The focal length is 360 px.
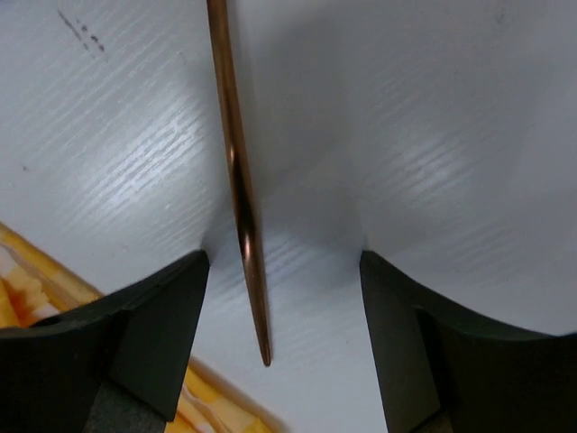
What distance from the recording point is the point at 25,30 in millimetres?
114

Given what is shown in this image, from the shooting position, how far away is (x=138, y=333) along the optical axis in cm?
8.5

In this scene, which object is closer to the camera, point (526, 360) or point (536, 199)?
point (526, 360)

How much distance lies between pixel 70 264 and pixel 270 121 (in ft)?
0.356

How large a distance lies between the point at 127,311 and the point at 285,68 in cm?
8.8

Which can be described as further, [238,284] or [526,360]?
[238,284]

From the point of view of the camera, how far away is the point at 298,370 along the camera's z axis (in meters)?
0.180

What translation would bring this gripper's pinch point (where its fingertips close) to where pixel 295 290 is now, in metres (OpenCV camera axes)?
(0.005, 0.015, 0.009)

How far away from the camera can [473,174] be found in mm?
134

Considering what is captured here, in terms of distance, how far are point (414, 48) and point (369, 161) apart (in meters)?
0.040

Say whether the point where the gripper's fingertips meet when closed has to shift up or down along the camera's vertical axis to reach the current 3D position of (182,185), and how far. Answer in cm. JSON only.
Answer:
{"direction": "up", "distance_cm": 3.0}

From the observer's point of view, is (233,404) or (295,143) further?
(233,404)

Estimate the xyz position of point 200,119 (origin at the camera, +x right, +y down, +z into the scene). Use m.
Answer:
(-0.034, -0.034, 0.126)

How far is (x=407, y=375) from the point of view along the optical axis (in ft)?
0.280

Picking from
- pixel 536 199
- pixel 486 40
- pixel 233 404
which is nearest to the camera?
pixel 486 40

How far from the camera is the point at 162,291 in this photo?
0.325ft

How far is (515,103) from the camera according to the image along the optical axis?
122 mm

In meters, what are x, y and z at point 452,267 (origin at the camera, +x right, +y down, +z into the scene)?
(0.067, 0.023, 0.152)

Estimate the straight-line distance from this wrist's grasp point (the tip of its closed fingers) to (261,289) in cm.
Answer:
1.8

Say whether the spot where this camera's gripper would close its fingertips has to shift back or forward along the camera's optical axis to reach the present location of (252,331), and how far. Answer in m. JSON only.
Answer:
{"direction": "forward", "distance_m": 0.020}

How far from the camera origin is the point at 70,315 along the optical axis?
0.081m

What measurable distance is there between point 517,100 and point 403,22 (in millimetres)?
49

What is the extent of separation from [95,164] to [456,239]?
0.481 ft

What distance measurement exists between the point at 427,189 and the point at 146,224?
113 millimetres

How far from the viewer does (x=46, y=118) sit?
0.126 meters

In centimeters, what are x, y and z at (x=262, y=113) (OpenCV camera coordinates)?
(-1.2, -3.6, 12.5)

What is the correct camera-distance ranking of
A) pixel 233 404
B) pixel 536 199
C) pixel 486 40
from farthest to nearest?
pixel 233 404 > pixel 536 199 > pixel 486 40
